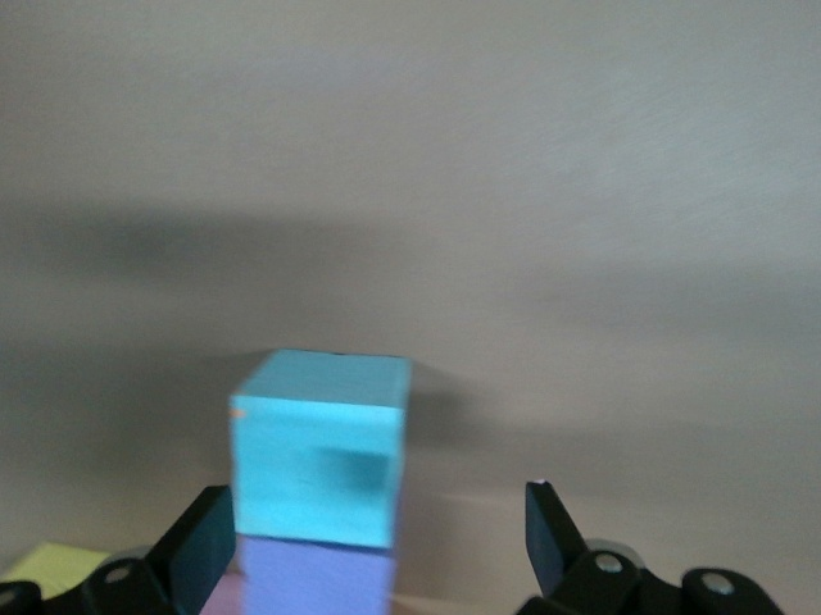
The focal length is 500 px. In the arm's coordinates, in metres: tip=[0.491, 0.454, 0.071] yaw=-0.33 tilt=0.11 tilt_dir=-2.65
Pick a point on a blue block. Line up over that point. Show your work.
Blue block: at (291, 577)
Where the gripper would land: (386, 464)
Gap right in the image ≈ -0.039 m
Gap up in the image ≈ -0.050 m
Image right, in the arm's axes = (cos(yaw), sin(yaw)) = (cos(-0.33), sin(-0.33)) = (0.946, -0.324)
Image up, in the arm's axes = (-sin(yaw), cos(yaw)) = (0.324, 0.946)
Move = gap right × image right + gap up × image up = -0.039 × (0.946, -0.324) + (-0.050) × (0.324, 0.946) = (-0.053, -0.035) m
New position = tip + move = (0.491, 0.454) + (-0.053, -0.035) = (0.438, 0.419) m
Length of the move = √((-0.053)² + (-0.035)²) = 0.064 m
Lined up to begin with (within 0.02 m)? 0.064 ≥ 0.02, so no
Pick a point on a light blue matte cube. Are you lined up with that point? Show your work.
Light blue matte cube: at (317, 423)
Where the gripper would land: (386, 464)
Gap right in the image ≈ -0.025 m
Gap up in the image ≈ 0.016 m
Image right, in the arm's axes = (cos(yaw), sin(yaw)) = (cos(-0.33), sin(-0.33)) = (0.946, -0.324)
Image up, in the arm's axes = (-sin(yaw), cos(yaw)) = (0.324, 0.946)
Move = gap right × image right + gap up × image up = -0.025 × (0.946, -0.324) + 0.016 × (0.324, 0.946) = (-0.018, 0.023) m
New position = tip + move = (0.491, 0.454) + (-0.018, 0.023) = (0.473, 0.477) m
Length of the move = √((-0.018)² + 0.023²) = 0.029 m
Lined up (within 0.02 m)? 0.029 ≥ 0.02, so no
